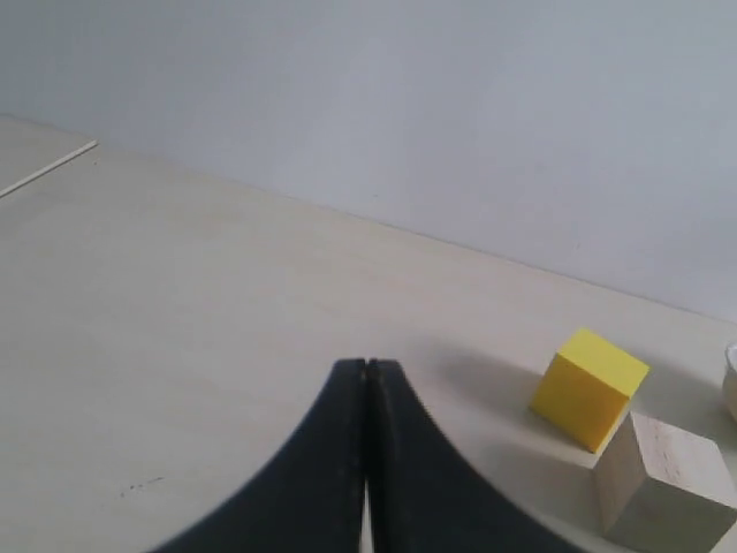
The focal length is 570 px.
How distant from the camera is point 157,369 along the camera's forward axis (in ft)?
1.323

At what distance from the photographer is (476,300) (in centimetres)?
59.8

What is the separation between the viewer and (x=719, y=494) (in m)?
0.348

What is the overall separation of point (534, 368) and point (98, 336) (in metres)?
0.365

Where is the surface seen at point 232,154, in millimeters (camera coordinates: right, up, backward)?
(-162, 115, -683)

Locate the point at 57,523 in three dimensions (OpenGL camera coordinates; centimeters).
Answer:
(-15.9, -14.0, -29.4)

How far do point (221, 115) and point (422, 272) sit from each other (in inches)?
11.60

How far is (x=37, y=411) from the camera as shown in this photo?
34.9cm

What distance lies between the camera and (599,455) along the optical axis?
1.442ft

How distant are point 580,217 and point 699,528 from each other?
38.0cm

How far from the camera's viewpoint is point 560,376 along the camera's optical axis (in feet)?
1.456

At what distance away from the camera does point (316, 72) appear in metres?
0.623

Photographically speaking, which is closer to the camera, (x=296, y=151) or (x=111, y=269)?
(x=111, y=269)

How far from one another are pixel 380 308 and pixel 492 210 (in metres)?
0.219

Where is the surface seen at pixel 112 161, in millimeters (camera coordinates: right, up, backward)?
(-295, 103, -662)

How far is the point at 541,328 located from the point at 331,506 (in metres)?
0.547

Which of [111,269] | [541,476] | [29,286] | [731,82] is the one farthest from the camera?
[731,82]

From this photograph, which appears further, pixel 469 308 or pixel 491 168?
pixel 491 168

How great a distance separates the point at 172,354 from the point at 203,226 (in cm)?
19.8

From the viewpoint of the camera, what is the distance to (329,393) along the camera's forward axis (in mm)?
98

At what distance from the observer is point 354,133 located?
2.134 feet

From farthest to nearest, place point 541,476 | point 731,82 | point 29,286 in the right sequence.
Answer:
point 731,82 > point 29,286 > point 541,476

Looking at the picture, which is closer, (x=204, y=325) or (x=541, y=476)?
(x=541, y=476)
